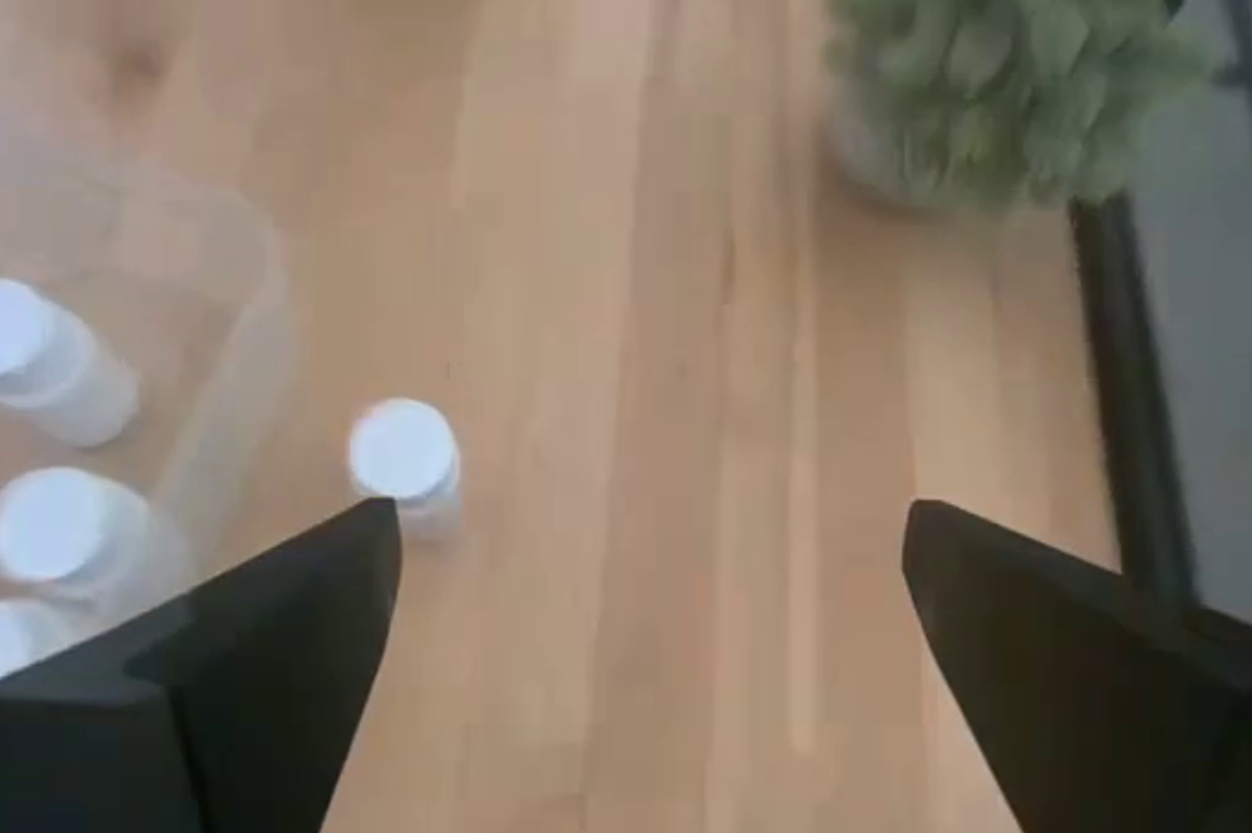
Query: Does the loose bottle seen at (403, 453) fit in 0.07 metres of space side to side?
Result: Yes.
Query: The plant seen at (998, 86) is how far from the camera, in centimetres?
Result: Roughly 28.9 centimetres.
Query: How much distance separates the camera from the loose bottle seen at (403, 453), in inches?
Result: Roughly 10.3 inches.
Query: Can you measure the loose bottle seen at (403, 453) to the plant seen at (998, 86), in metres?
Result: Roughly 0.261 metres.
